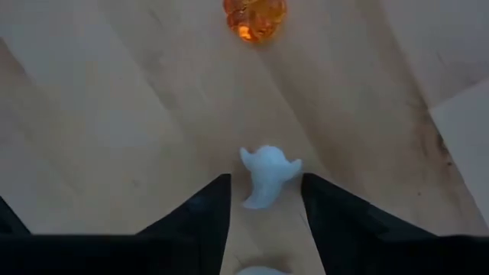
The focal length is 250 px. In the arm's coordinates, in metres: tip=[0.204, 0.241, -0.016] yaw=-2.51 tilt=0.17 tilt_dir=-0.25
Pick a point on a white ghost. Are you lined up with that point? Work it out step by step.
White ghost: pixel (267, 176)
Spot straight below the gripper: (270, 181)
Error right in the picture ~ -0.001 m
Error up in the picture ~ 0.006 m
Picture right, in the arm's axes = (cos(yaw), sin(yaw)) = (cos(-2.51), sin(-2.51)) = (-0.807, -0.590)
Picture up, in the arm's axes = (-sin(yaw), cos(yaw)) = (0.590, -0.807)
Move = error right * picture right + error up * picture up = -0.001 * (-0.807, -0.590) + 0.006 * (0.590, -0.807) = (0.004, -0.004) m
Goal = tip + move = (0.204, 0.241) + (0.004, -0.004) = (0.208, 0.237) m
Distance to move = sqrt(0.004**2 + (-0.004)**2) = 0.006 m
Lined up (within 0.02 m)? 0.006 < 0.02, so yes
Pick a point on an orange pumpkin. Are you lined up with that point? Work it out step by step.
Orange pumpkin: pixel (255, 17)
Spot straight below the gripper: (270, 181)
Error right in the picture ~ -0.006 m
Error up in the picture ~ 0.065 m
Picture right, in the arm's axes = (cos(yaw), sin(yaw)) = (cos(-2.51), sin(-2.51)) = (-0.807, -0.590)
Picture up, in the arm's axes = (-sin(yaw), cos(yaw)) = (0.590, -0.807)
Move = error right * picture right + error up * picture up = -0.006 * (-0.807, -0.590) + 0.065 * (0.590, -0.807) = (0.043, -0.049) m
Goal = tip + move = (0.204, 0.241) + (0.043, -0.049) = (0.247, 0.192) m
Distance to move = sqrt(0.043**2 + (-0.049)**2) = 0.065 m
Lined up (within 0.02 m)? 0.065 >= 0.02, so no
